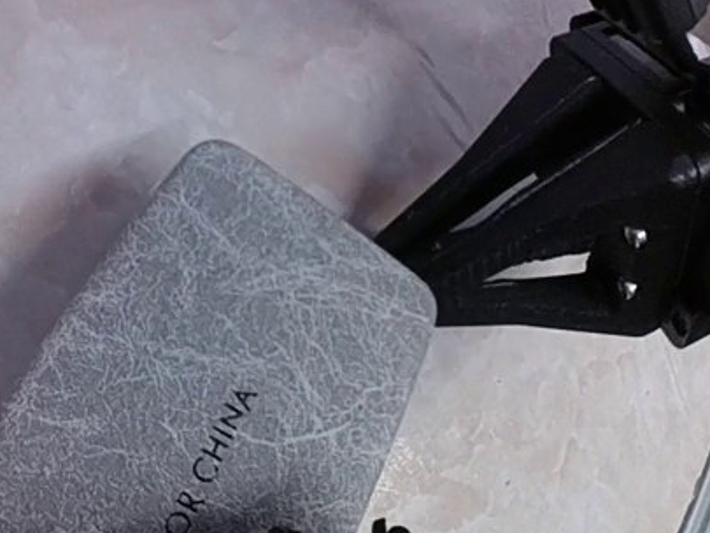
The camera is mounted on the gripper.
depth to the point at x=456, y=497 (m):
0.175
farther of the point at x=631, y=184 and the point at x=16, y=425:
point at x=631, y=184
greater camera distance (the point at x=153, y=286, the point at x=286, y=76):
point at x=286, y=76
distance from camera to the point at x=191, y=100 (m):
0.165
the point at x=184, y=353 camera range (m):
0.103
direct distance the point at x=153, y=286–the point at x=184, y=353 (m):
0.013
